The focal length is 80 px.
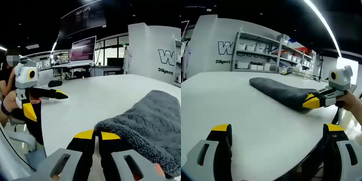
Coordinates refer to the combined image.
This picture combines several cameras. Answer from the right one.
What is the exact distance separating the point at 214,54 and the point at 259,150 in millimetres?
2855

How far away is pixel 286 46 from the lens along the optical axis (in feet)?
9.547

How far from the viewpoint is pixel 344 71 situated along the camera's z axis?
0.527 feet

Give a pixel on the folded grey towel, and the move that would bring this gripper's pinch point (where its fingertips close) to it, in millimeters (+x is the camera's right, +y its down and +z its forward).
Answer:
[277,89], offset (16, -52, 179)

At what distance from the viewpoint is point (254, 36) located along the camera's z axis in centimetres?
211.5

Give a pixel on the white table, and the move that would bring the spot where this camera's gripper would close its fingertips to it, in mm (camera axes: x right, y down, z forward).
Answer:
[211,98], offset (-221, -23, 99)

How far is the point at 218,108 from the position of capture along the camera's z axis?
18.0cm

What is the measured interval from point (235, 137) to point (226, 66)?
2788mm

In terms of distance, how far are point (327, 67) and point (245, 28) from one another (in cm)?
615.5

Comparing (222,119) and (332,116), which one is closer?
(222,119)

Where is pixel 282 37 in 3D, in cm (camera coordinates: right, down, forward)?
(39.8, -207.6, 258.3)

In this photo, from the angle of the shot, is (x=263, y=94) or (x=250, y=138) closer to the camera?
(x=250, y=138)

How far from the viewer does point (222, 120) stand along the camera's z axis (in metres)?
0.143

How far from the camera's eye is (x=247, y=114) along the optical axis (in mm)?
189

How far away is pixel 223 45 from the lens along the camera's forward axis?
1.957m

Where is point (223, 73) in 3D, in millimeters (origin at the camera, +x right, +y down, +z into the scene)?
(-555, -190, 784)

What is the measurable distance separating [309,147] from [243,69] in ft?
8.122

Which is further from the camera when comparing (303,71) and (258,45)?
(258,45)

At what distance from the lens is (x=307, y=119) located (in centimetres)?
19.1
